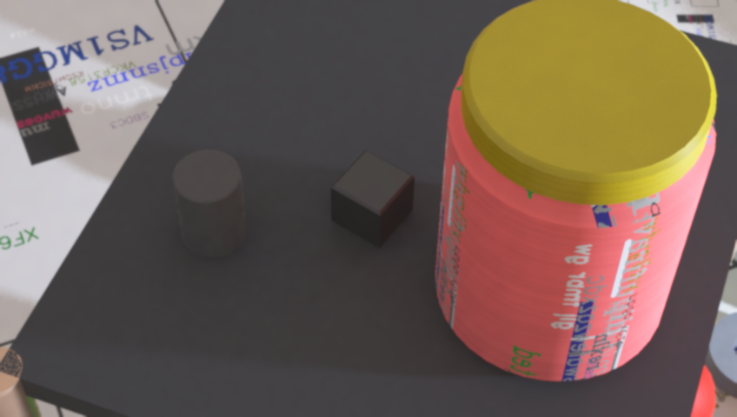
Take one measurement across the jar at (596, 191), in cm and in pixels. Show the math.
Actual size ≈ 8.3 cm
Edge pixels: (444, 178), (698, 200)
Apparent size = √((698 - 444)² + (200 - 178)²) = 255 px
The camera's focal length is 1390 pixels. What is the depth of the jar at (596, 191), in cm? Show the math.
Depth = focal length · actual size / apparent size = 1390 · 8.3 / 255 = 45.2 cm
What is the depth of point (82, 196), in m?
1.109
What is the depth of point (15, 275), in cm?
106.2
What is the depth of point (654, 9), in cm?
124.3
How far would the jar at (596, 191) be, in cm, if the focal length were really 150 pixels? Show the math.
Depth = focal length · actual size / apparent size = 150 · 8.3 / 255 = 4.9 cm
